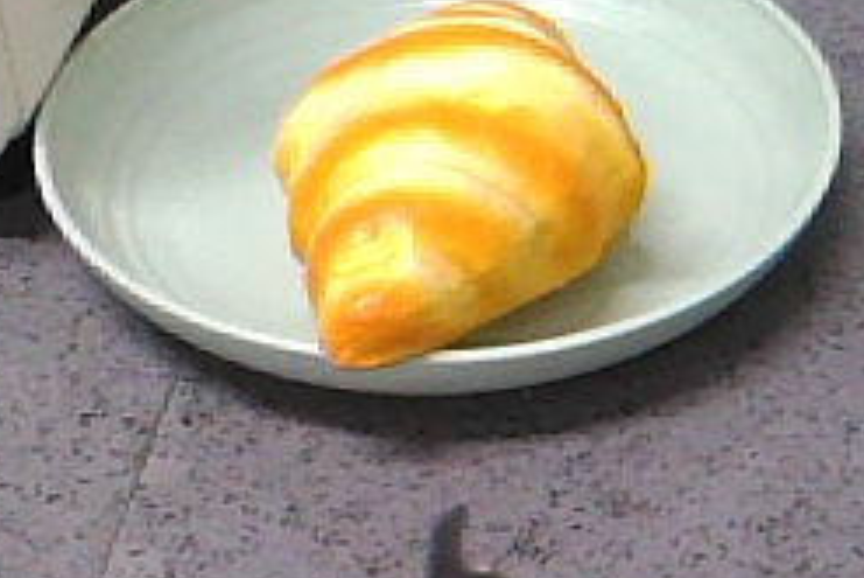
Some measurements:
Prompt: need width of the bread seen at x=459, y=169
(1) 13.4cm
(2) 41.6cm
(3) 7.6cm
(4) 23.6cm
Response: 3

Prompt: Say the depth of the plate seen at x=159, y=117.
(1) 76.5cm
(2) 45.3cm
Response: 2

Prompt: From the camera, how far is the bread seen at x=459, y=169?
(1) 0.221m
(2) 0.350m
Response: 2

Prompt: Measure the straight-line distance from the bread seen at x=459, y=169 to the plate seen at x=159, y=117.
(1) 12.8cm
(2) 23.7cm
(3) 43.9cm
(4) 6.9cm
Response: 1

